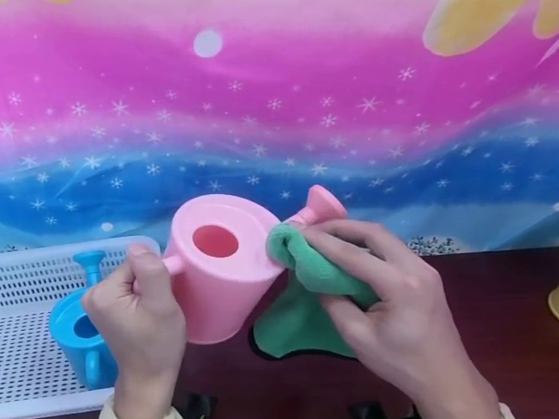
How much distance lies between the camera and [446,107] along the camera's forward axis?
0.49 metres

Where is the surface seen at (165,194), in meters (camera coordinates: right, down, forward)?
(-0.154, -0.024, 0.574)

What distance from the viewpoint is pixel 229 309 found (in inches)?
13.36

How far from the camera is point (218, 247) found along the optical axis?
0.31 meters

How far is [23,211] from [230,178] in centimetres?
27.5

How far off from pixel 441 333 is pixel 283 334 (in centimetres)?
12.2

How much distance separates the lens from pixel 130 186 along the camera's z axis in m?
0.55

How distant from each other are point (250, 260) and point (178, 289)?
0.206ft

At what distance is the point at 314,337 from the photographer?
0.38 m

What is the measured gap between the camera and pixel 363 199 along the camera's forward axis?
62.3 centimetres

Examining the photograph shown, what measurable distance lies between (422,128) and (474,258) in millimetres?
372

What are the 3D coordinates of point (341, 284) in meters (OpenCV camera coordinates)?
(0.041, 0.057, 0.309)

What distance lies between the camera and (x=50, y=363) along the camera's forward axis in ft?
1.65

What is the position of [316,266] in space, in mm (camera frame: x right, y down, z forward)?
(24, 43, 299)

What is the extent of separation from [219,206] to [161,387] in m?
0.16

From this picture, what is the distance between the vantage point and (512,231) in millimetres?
712

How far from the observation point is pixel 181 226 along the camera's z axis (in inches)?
12.24

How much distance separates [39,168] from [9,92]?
9.8 cm
